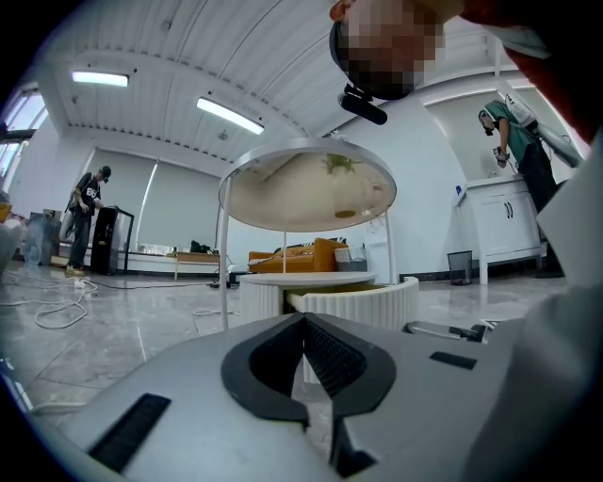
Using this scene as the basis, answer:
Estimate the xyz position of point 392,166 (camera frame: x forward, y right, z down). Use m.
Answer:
(1.577, 1.201, -1.005)

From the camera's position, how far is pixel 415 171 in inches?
53.92

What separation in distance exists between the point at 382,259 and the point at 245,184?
143.8cm

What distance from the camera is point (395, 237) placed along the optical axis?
4.984 ft

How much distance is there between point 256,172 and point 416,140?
2.247 m

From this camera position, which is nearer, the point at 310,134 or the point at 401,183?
the point at 401,183

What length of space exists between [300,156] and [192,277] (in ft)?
10.261

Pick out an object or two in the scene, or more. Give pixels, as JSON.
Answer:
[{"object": "orange sofa", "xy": [291, 255]}]

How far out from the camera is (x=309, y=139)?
22.2 centimetres

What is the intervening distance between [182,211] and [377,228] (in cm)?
359.0

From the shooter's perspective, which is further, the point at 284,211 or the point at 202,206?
the point at 202,206

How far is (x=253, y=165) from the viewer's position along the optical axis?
0.261 meters

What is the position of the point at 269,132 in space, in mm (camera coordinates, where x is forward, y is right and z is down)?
(2374, -631, -2165)

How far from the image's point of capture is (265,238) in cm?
337.9

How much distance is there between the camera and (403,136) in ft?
4.741

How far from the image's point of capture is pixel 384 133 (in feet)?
5.353

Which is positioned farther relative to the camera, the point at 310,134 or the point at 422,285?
the point at 310,134

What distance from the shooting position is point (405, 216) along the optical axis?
1.453m
